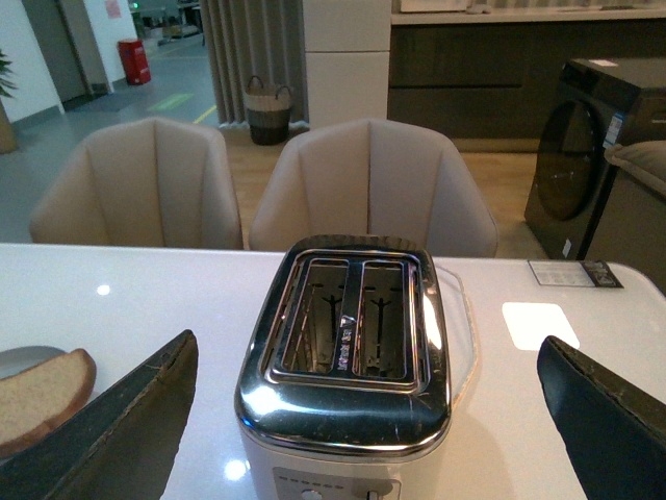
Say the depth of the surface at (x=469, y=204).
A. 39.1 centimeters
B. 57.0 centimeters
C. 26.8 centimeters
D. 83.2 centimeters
D

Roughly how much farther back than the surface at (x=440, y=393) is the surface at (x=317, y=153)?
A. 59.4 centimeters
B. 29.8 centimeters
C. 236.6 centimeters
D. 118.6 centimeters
A

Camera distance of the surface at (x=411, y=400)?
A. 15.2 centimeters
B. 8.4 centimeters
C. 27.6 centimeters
C

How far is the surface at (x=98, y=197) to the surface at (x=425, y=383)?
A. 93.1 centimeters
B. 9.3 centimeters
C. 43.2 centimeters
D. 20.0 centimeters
A

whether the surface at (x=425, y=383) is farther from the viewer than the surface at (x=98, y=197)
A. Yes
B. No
B

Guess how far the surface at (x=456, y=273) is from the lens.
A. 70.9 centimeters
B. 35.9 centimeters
A

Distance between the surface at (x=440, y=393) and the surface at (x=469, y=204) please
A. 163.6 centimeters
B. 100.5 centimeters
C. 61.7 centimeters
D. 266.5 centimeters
C

